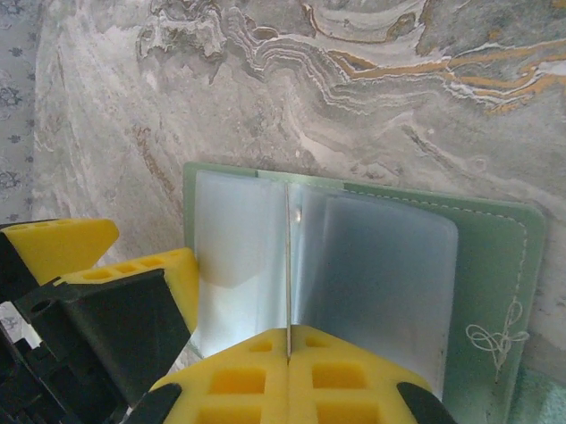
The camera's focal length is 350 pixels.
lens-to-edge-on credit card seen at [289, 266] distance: 4.9 inches.
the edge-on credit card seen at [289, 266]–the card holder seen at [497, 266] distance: 2.5 inches.
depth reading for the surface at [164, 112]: 8.5 inches.
